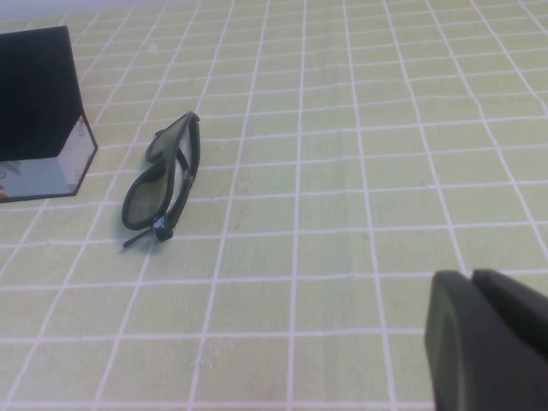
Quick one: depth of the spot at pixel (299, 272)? 0.318 m
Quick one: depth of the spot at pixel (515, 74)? 0.452 m
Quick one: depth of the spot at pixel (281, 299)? 0.304 m
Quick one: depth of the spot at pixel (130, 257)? 0.348 m
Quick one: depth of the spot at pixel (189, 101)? 0.497 m
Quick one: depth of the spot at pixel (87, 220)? 0.382 m
